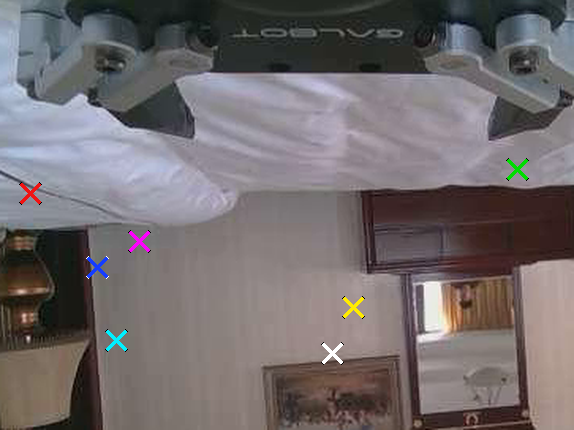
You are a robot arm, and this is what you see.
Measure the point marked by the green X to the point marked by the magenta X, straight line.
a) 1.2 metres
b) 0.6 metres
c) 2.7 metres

c)

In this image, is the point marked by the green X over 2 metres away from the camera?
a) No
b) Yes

a)

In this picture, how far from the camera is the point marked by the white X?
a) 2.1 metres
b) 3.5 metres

b)

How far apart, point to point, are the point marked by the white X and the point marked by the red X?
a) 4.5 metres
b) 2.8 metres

b)

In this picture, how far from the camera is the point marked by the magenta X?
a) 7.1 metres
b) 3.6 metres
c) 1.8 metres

b)

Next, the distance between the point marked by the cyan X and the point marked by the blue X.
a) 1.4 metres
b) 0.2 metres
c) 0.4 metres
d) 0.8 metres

c)

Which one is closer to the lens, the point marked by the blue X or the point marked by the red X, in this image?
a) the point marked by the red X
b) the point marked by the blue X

a)

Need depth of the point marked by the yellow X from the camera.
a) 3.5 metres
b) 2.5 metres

a)

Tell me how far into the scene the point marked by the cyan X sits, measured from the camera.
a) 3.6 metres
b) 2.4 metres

a)

